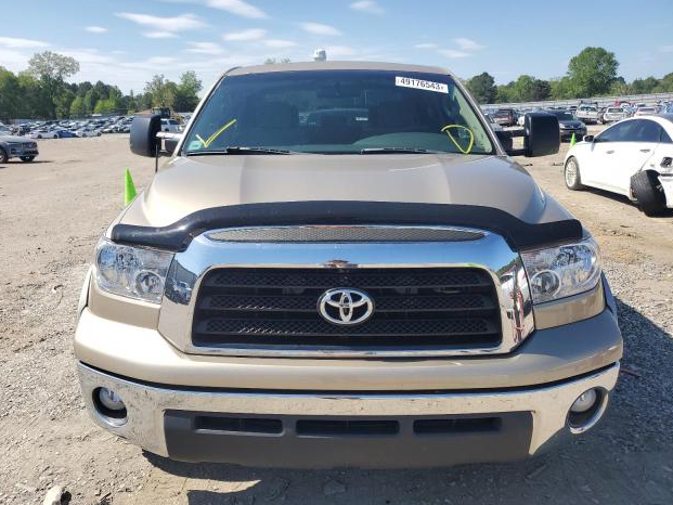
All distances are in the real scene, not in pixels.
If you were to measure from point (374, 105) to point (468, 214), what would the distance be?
1792 millimetres

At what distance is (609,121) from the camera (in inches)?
1884

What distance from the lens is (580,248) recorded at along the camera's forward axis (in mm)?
2178

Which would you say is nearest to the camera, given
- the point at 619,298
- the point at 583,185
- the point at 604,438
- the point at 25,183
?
the point at 604,438

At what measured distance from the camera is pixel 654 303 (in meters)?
4.99

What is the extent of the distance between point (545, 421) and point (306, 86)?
259 centimetres

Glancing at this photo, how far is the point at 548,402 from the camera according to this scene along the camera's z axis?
6.57ft

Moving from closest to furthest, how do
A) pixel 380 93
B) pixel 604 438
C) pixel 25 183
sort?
pixel 604 438, pixel 380 93, pixel 25 183

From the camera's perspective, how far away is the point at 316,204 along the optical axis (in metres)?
2.04

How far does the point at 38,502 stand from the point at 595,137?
1154 cm

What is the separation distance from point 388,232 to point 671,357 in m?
2.99

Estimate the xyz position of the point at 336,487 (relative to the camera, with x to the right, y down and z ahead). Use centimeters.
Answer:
(0, 110, 262)

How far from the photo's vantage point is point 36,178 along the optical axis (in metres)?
17.6

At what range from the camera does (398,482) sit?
2.63 meters

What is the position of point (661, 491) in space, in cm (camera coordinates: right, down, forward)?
(147, 108, 254)

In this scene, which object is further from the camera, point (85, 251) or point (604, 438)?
point (85, 251)

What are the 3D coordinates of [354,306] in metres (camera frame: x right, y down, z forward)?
(0.06, 0.19, 1.96)

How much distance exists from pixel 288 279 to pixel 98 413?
950 millimetres

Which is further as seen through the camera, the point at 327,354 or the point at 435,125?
the point at 435,125

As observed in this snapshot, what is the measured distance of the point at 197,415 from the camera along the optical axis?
6.52ft

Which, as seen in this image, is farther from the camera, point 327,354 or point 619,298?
point 619,298

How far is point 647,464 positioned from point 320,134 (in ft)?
8.01

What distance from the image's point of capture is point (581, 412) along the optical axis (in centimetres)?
217
